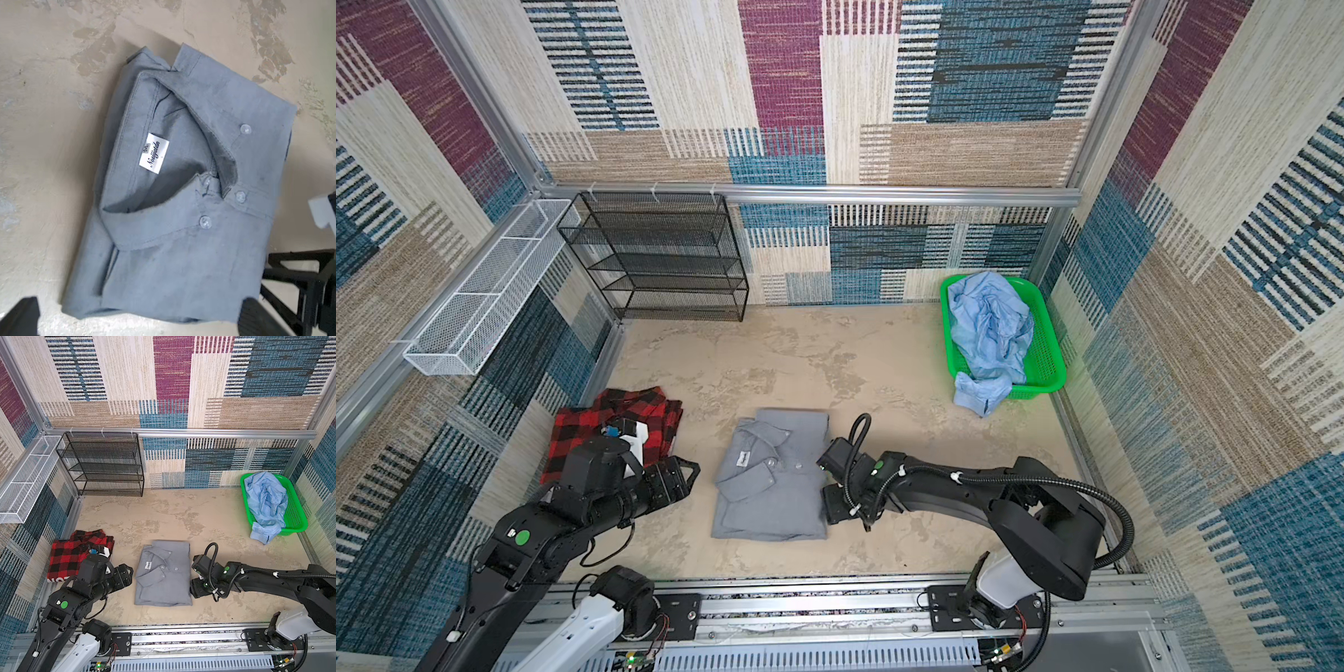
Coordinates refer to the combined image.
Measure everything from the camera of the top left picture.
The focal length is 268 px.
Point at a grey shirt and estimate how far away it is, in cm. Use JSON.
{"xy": [184, 198], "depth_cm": 25.2}
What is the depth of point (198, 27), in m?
0.369
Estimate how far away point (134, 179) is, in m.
0.255
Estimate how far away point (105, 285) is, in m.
0.240
